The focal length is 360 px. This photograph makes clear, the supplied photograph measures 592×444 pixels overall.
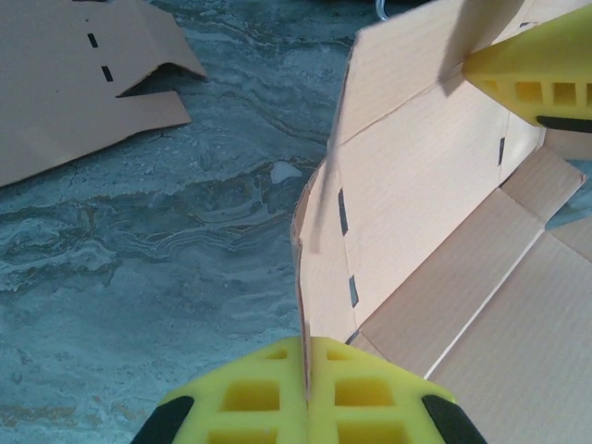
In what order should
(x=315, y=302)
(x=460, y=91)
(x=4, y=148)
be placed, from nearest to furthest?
(x=315, y=302)
(x=460, y=91)
(x=4, y=148)

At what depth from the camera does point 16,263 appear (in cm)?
22.7

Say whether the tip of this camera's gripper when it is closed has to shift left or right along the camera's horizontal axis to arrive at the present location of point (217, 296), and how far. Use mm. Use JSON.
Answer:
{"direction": "left", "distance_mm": 50}

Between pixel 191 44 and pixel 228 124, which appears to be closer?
pixel 228 124

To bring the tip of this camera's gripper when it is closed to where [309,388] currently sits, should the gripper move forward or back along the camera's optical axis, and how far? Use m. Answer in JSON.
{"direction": "back", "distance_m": 0.028}

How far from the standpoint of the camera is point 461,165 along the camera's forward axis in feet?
0.622

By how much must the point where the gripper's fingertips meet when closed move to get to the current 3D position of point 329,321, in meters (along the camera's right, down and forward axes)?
(0.010, 0.005, 0.054)

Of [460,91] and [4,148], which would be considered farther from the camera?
[4,148]

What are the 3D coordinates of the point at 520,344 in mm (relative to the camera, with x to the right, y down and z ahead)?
(115, 64, 189)

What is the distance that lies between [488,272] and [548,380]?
0.196ft

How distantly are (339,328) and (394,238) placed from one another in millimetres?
50

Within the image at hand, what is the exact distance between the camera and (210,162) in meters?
0.263

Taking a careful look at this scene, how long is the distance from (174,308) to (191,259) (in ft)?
0.103

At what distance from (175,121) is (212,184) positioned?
6.5 centimetres

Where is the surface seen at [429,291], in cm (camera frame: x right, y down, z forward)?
(7.1, 3.8, 19.9)

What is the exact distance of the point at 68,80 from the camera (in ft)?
0.914

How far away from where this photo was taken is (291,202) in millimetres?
246

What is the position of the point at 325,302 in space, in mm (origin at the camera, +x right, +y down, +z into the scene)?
(9, 30, 137)

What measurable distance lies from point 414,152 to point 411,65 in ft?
0.141

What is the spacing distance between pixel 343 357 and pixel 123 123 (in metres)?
0.252

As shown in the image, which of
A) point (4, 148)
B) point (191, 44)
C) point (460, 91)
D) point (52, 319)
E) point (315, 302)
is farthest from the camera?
point (191, 44)

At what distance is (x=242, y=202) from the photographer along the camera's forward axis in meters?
0.246

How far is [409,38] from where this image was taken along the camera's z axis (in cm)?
10.6

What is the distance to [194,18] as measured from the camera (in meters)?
0.343

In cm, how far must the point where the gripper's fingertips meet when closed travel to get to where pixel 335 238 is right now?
5.0

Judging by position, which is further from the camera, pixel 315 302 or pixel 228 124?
pixel 228 124

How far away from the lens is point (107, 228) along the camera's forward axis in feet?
0.781
